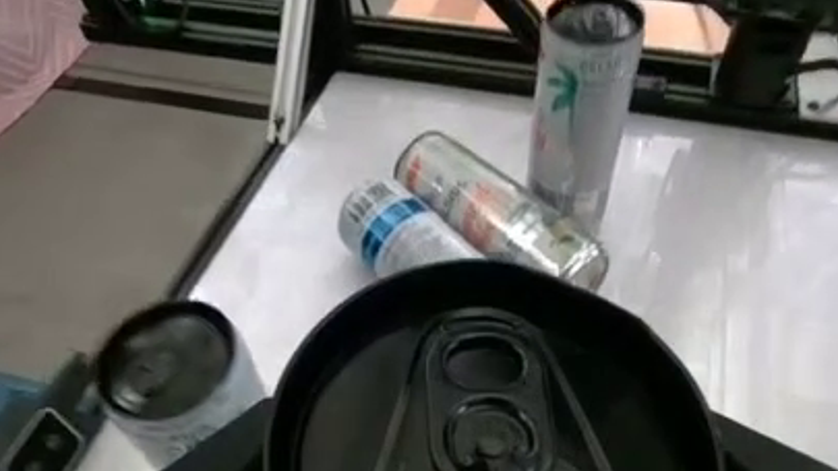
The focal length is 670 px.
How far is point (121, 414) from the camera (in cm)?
23.9
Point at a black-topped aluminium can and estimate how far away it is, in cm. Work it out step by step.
Pixel: (176, 377)
Opposite edges: (112, 416), (234, 331)
Apparent size = sqrt((234 - 112)^2 + (416 - 331)^2) = 149 px
Real size ≈ 5.2 cm
Depth = focal length * real size / apparent size = 670 * 5.2 / 149 = 23.4 cm
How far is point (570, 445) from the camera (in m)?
0.082
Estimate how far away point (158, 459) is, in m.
0.257
